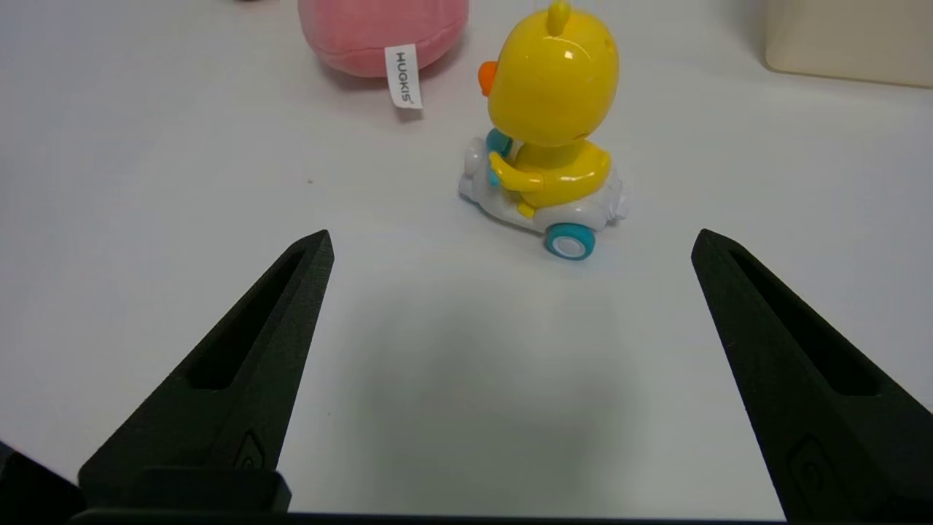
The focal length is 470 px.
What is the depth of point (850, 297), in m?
0.231
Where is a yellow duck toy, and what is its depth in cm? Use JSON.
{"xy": [549, 84], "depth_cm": 17.9}
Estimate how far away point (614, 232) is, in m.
0.265
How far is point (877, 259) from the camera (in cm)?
24.0
